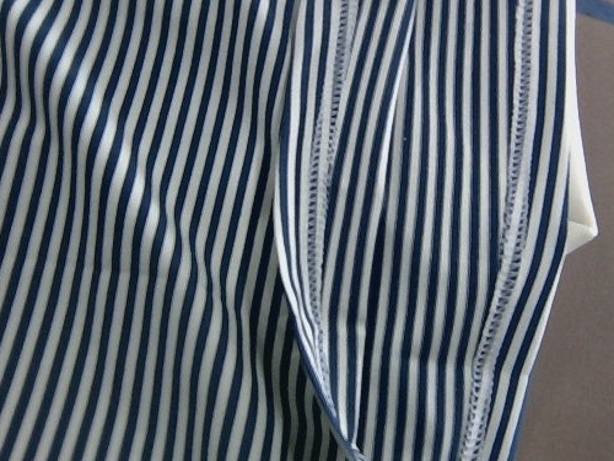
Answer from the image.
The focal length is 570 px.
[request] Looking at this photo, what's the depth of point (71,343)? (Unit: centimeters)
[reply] roughly 17.6 centimetres
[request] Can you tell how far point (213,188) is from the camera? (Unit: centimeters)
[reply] roughly 18.8 centimetres
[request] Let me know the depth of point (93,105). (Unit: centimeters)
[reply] roughly 18.8 centimetres
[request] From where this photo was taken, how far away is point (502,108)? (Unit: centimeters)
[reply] roughly 19.9 centimetres
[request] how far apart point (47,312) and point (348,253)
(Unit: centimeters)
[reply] roughly 9.4 centimetres
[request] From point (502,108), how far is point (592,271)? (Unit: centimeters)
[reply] roughly 6.8 centimetres
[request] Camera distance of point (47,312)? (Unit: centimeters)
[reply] roughly 17.8 centimetres
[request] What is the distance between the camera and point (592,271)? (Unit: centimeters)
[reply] roughly 20.3 centimetres
